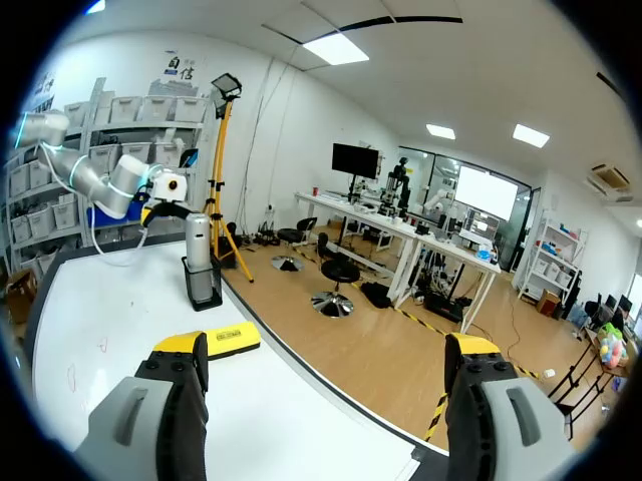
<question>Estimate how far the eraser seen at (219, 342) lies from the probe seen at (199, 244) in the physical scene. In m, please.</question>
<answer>0.19 m</answer>
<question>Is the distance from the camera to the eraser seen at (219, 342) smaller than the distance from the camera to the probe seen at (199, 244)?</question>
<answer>yes</answer>
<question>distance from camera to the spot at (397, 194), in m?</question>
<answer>3.95 m</answer>
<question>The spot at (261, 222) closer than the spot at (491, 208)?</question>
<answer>no</answer>
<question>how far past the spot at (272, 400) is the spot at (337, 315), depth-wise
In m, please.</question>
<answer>1.43 m</answer>
